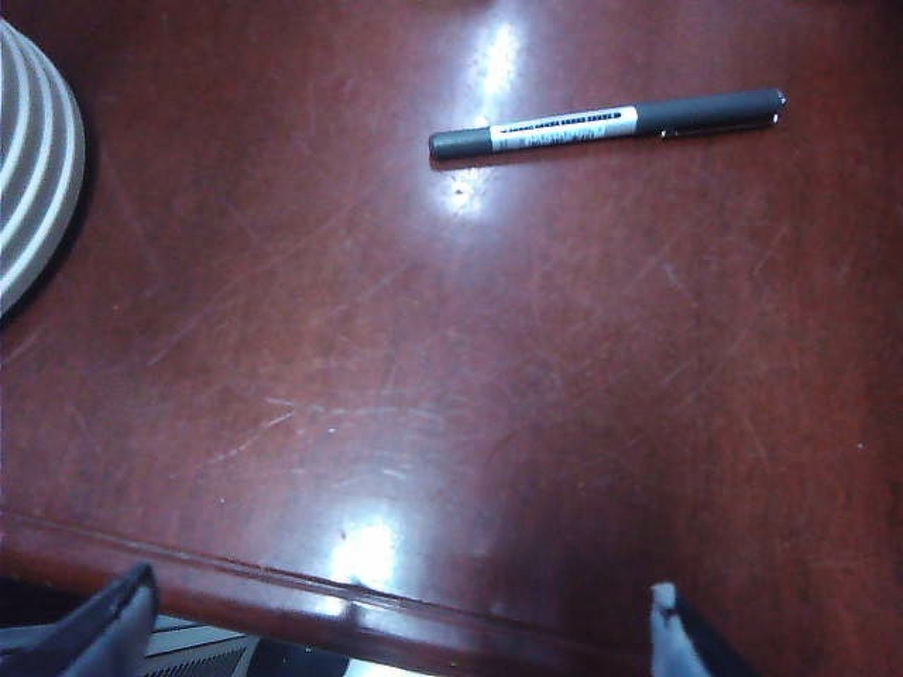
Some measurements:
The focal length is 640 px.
[INFO] the black pen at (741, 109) forward offset from the jaw tips along the approach axis: 7.5 in
[INFO] Image vertical correction to aim the gripper at the black pen: up
[INFO] sideways alignment to the black pen: right 4.4 in
